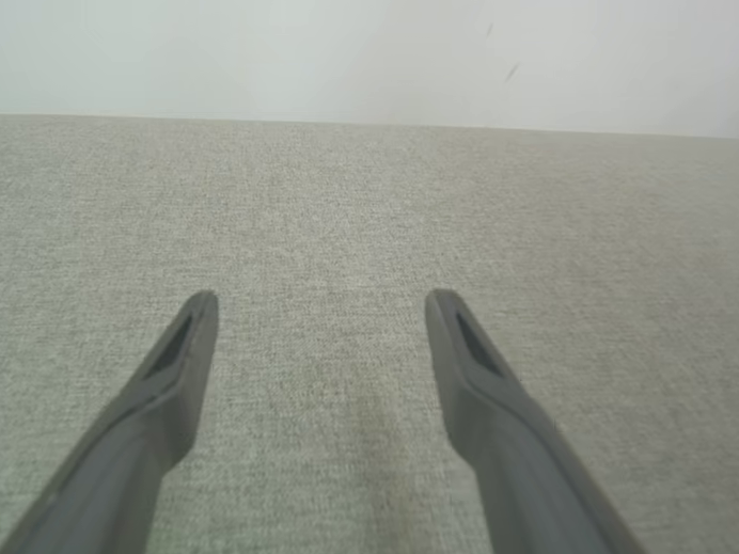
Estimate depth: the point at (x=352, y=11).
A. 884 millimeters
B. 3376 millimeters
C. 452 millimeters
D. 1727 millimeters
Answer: C
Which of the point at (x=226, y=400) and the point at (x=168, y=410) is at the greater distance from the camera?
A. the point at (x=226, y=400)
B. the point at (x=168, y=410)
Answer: A
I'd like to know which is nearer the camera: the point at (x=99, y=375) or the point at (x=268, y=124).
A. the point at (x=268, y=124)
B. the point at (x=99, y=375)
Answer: B
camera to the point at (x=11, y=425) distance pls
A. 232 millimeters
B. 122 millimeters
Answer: B
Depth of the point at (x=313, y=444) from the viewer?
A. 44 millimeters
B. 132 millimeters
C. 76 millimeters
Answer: B
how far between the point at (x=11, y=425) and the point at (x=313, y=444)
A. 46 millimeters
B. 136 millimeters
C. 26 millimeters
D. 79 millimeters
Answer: D
